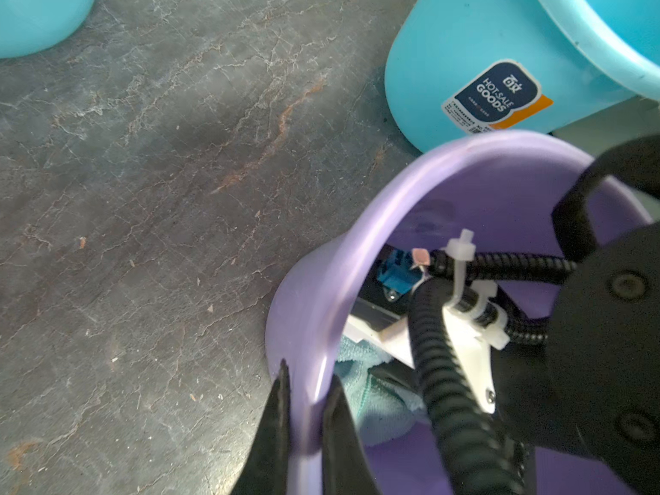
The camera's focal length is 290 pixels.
If I drew a straight line from the point at (244,428) to the point at (287,73), how long would it be?
(A) 32.3 centimetres
(B) 16.0 centimetres
(C) 65.1 centimetres
(D) 131.2 centimetres

A

camera to the point at (244,428) distance pls
(A) 23.7 centimetres
(B) 33.9 centimetres

A

Now determine: the point at (591,31) or the point at (287,73), which is farther from the camera?
(A) the point at (591,31)
(B) the point at (287,73)

B

Distance from camera to the point at (266,428): does it exceed 4.7 centimetres?
(A) No
(B) Yes

B

For this image, determine the depth of the point at (55,458).
(A) 9.1 centimetres
(B) 19.0 centimetres

B

Work out how far the point at (619,7) is from the camera's viewpoint.
(A) 17.6 centimetres
(B) 26.7 centimetres
(C) 11.6 centimetres
(D) 40.6 centimetres

B

Compute the depth of the point at (2,16) in camera coordinates.
(A) 17.6 centimetres
(B) 11.5 centimetres
(C) 27.0 centimetres

A

How distant is the point at (619,7) from the point at (55,458)?
(A) 14.9 centimetres
(B) 56.3 centimetres
(C) 7.6 centimetres
(D) 28.9 centimetres

B

